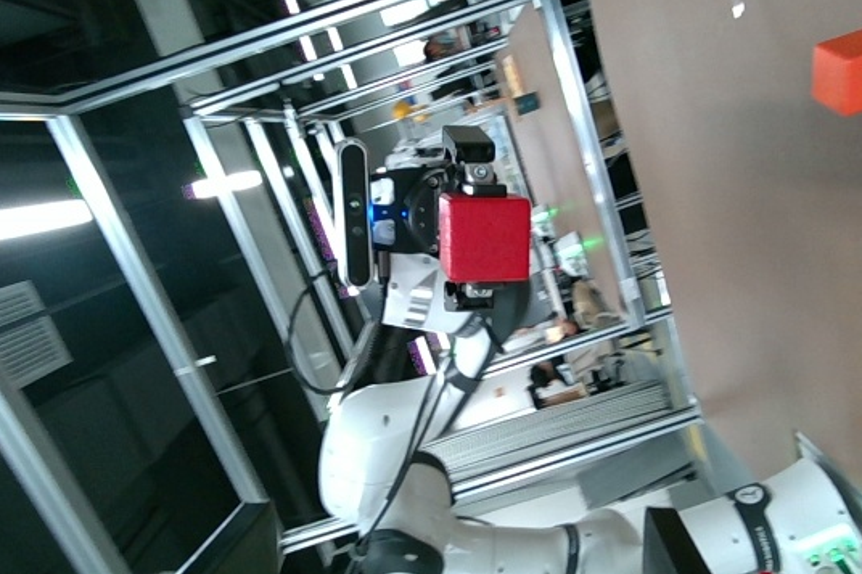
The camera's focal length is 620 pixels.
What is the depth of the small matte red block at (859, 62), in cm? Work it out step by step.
Physical span ≈ 6.7 cm
Endpoints: (859, 31), (859, 111)
Span in pixels = 111 - 31 = 80 px
Depth = focal length · physical span / span in pixels = 620 · 6.7 / 80 = 51.9 cm
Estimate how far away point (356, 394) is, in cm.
60.6
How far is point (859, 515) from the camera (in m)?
0.870
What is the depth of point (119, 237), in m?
1.387
